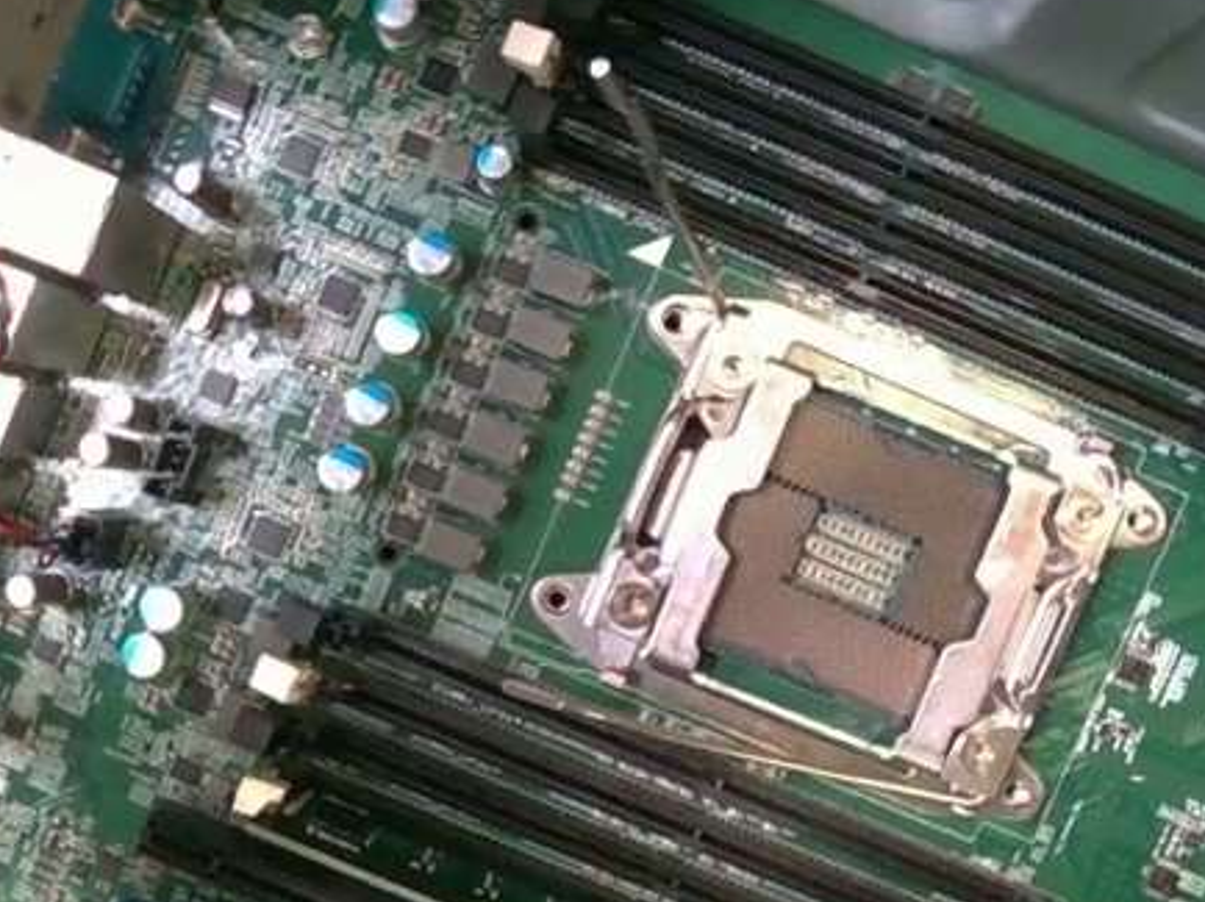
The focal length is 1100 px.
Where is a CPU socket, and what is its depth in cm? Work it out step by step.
Pixel: (848, 573)
Edges: (640, 469), (1061, 650)
Size in the image = √((1061 - 640)² + (650 - 469)²) = 458 px
Physical size ≈ 8.5 cm
Depth = focal length × physical size / size in the image = 1100 × 8.5 / 458 = 20.4 cm
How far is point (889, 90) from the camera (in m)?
0.20
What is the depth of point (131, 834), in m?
0.21
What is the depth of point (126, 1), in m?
0.20
